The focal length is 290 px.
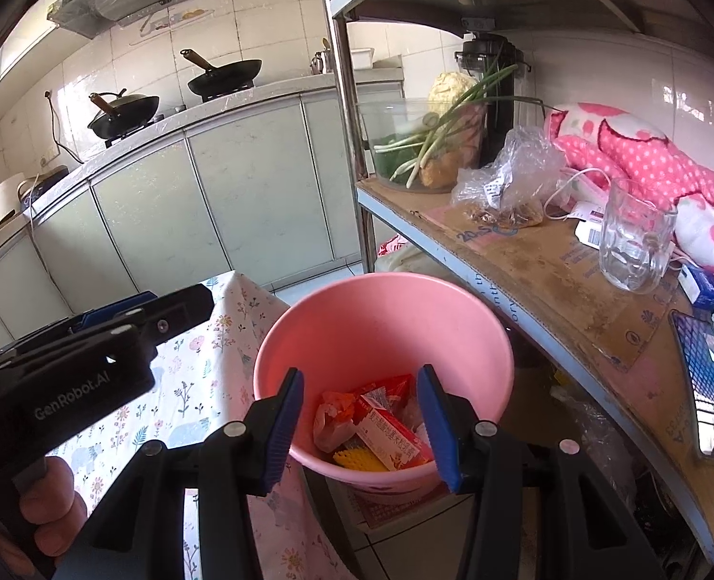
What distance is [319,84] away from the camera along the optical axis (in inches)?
31.41

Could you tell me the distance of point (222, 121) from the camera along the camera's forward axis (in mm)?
758

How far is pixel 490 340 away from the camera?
0.825 feet

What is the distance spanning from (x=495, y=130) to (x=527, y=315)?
357mm

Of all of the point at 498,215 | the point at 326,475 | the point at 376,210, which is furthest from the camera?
the point at 376,210

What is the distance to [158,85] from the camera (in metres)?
0.922

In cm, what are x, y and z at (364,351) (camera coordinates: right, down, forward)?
(1.0, 7.9, 37.6)

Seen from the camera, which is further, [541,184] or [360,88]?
[360,88]

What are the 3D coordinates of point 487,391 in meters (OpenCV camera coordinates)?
(0.122, 0.094, 0.243)

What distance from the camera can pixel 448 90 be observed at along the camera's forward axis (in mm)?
361

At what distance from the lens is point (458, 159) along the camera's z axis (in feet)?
1.342

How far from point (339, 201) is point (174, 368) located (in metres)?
0.915

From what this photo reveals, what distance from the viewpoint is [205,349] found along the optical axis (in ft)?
0.937

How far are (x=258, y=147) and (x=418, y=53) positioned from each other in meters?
0.632

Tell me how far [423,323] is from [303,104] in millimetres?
858

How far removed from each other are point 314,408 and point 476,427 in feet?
0.967

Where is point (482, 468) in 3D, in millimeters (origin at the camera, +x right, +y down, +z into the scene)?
(34, 47, 63)

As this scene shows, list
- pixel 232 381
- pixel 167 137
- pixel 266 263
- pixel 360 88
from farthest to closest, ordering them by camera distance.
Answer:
pixel 266 263 → pixel 360 88 → pixel 167 137 → pixel 232 381

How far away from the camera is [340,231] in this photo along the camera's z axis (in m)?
1.147

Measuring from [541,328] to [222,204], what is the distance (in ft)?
3.239

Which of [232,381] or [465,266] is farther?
[465,266]

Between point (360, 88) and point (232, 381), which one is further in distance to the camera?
point (360, 88)

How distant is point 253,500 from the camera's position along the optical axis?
0.516ft
